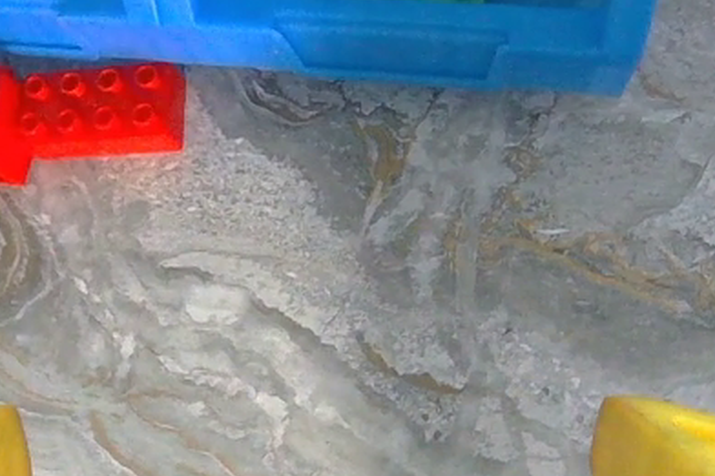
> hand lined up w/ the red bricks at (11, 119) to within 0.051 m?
Nope
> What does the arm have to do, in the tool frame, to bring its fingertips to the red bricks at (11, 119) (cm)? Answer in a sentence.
In the end effector's own frame, reaching the red bricks at (11, 119) takes a move of 11.7 cm left, 3.2 cm down and 19.7 cm forward.
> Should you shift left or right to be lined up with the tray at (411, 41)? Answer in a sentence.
Relative to the end effector, the tray at (411, 41) falls on the right.
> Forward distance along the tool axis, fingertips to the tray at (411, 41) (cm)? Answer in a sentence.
Ignoring sideways offset, the tray at (411, 41) is ahead of the fingertips along the tool axis by 15.2 cm.
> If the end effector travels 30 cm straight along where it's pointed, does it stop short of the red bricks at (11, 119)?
Nope
